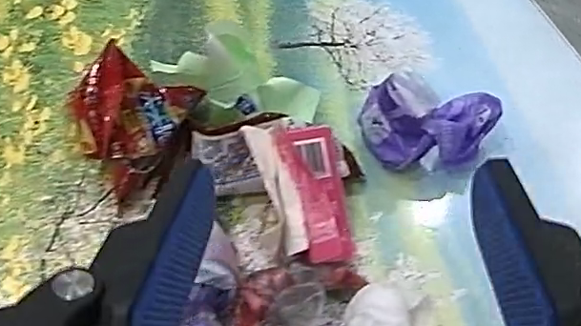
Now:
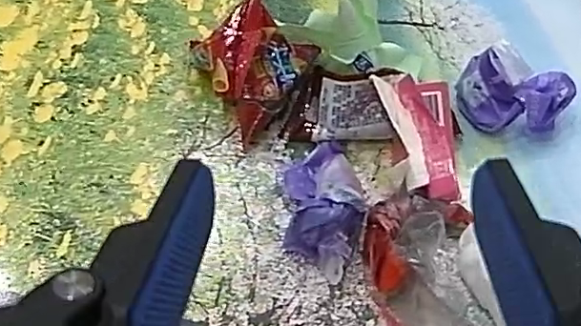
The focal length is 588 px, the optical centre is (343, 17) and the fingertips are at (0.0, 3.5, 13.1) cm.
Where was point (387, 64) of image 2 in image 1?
[272, 105]
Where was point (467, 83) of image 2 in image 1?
[367, 118]
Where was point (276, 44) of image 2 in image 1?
[148, 94]
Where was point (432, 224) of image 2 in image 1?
[310, 297]
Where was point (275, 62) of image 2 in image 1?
[149, 113]
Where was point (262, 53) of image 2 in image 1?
[133, 106]
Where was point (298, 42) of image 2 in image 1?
[175, 88]
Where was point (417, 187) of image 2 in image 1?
[295, 253]
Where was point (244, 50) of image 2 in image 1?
[107, 108]
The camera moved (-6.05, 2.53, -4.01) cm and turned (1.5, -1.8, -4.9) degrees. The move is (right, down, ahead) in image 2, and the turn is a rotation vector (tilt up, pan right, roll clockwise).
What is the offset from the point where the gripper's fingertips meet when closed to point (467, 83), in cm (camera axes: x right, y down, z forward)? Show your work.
Match in image 1: (367, 118)
Lens distortion: small
Corrected for the turn = (367, 118) rotated by (-1.5, 1.8, 4.9) degrees = (376, 137)
Parallax in x = 376 − 467 = -91 px
Pixels from centre = 376 − 343 = 33 px
Depth = (focal length × move right − pixels from centre × move ahead) / parallax = (588 × (-6.05) − 33 × (-4.01)) / (-91) = (-3557.4 − (-132.33)) / (-91) = -3425.07 / (-91) = 37.6 cm
Right of the camera ≈ 8.1 cm
Down from the camera ≈ 4.3 cm
Offset = (right, down, depth) − fingertips = (8.1, 4.3, 37.6) − (0.0, 3.5, 13.1) = (8.1, 0.8, 24.5) cm
If I closed now, would that point be between the fingertips? no
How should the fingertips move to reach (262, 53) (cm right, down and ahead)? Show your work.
Match in image 1: (133, 106)
Lens distortion: too large to triangulate
Depth by eye ≈ 34.6 cm
Right of the camera = (x − centre x) × depth / focal length = (262 − 343) × 34.6 / 588 = -4.8 cm
Down from the camera = (y − centre y) × depth / focal length = (53 − 17) × 34.6 / 588 = 2.1 cm
Offset = (right, down, depth) − fingertips = (-4.8, 2.1, 34.6) − (0.0, 3.5, 13.1) = (-4.8, -1.4, 21.5) cm
If I closed now, would that point be between the fingertips? no
